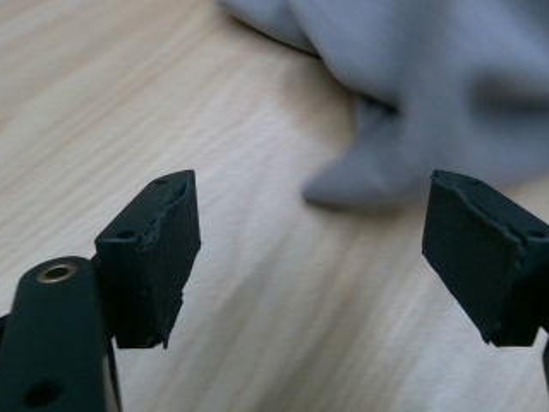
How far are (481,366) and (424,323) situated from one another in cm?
2.1

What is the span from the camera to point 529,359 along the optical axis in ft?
0.38

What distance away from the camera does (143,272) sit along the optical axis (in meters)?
0.07

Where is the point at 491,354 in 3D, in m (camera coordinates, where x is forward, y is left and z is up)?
(0.117, -0.070, -0.048)

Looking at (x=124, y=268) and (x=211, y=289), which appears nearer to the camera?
(x=124, y=268)

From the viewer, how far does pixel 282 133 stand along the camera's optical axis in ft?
0.52

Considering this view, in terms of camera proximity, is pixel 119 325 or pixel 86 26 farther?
pixel 86 26

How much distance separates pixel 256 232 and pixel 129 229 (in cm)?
6.7

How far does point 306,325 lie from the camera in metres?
0.12

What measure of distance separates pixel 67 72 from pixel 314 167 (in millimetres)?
124

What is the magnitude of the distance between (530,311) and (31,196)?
16.2cm

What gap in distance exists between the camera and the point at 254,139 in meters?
0.16

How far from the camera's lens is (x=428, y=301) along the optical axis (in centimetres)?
12.6

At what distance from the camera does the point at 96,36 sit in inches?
7.37

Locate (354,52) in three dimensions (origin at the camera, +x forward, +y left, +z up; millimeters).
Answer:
(152, -33, 63)

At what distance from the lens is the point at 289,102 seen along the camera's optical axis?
0.549 feet

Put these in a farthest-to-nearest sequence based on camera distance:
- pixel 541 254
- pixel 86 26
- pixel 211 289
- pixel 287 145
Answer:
1. pixel 86 26
2. pixel 287 145
3. pixel 211 289
4. pixel 541 254

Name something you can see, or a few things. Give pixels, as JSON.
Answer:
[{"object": "cloth", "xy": [474, 95]}]
